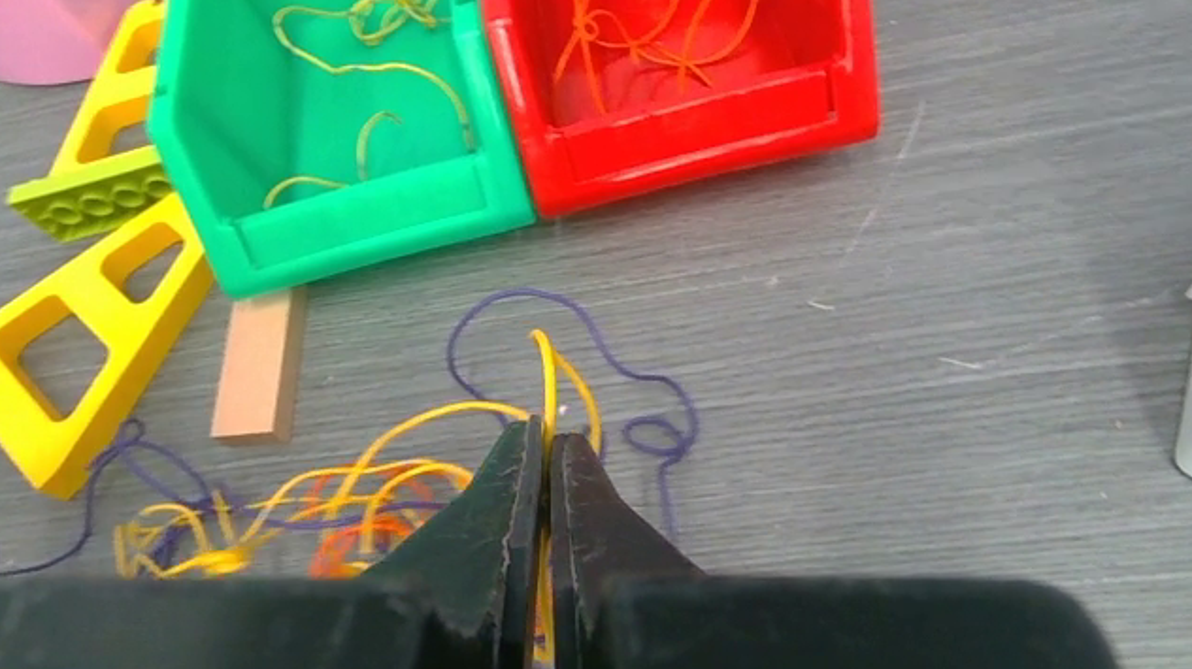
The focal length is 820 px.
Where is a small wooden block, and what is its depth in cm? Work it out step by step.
Pixel: (253, 415)
Endpoints: (223, 361), (298, 369)
Size in the image = √((298 - 223)² + (369 - 361)²) = 75 px
Physical size ≈ 2.9 cm
Depth = focal length · physical size / size in the image = 820 · 2.9 / 75 = 31.7 cm
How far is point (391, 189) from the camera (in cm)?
28.5
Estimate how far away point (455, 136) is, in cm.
34.5
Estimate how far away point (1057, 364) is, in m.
0.253
